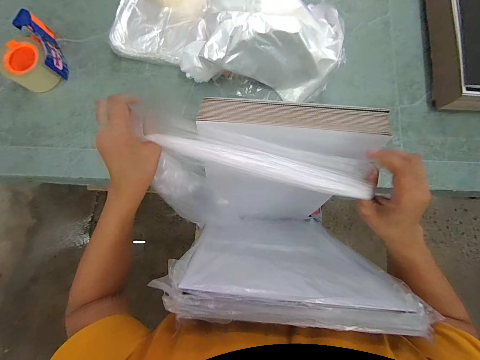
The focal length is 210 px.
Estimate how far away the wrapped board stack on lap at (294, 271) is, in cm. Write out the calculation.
Opposite edges: (149, 286), (430, 307)
Physical size ~ 51.0 cm
Apparent size = sqrt((430 - 149)**2 + (307 - 286)**2) = 282 px
Distance = focal length * physical size / apparent size = 210 * 51.0 / 282 = 38.0 cm
